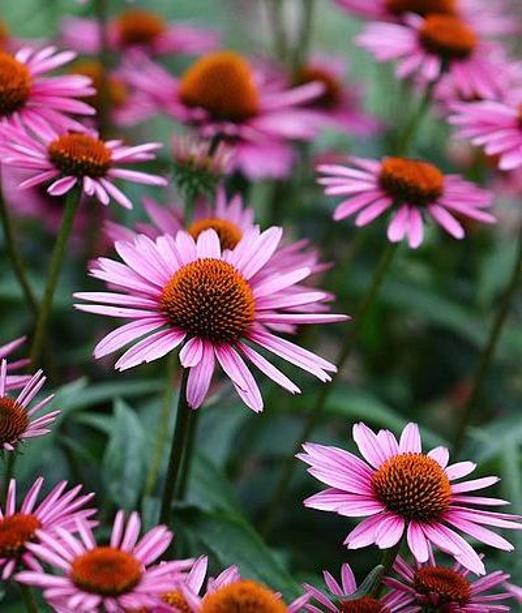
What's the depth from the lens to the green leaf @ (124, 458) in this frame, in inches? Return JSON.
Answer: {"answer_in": 28.2}
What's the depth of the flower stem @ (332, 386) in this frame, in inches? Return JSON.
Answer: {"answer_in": 29.5}
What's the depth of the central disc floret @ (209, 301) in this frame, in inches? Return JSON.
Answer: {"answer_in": 23.5}
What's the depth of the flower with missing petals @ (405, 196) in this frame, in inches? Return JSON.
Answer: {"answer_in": 28.1}
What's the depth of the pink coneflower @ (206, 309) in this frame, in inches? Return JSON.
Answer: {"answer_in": 23.5}
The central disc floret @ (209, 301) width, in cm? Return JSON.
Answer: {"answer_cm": 3.2}
